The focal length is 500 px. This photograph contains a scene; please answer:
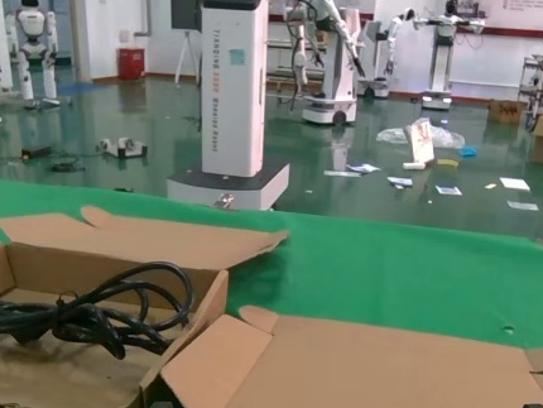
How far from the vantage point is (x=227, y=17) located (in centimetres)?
246.0

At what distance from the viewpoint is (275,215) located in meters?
0.788

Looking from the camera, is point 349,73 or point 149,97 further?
point 149,97

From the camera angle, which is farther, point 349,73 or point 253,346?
point 349,73

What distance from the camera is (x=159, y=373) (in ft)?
1.123

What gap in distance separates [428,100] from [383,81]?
0.654 metres

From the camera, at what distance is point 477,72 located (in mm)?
6306

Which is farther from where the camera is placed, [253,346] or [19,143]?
[19,143]

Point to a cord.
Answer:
(68, 313)

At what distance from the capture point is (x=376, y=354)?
0.429m

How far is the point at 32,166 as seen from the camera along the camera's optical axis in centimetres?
389.4

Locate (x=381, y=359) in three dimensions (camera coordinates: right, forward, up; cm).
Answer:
(9.6, 42.1, -13.5)

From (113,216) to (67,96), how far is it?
6491 mm

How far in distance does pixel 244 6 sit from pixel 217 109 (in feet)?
1.715

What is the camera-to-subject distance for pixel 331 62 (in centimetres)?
573.1

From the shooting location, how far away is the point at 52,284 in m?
0.543

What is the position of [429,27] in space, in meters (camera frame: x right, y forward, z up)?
(2.050, 6.270, 2.290)

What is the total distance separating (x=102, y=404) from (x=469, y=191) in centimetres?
357.7
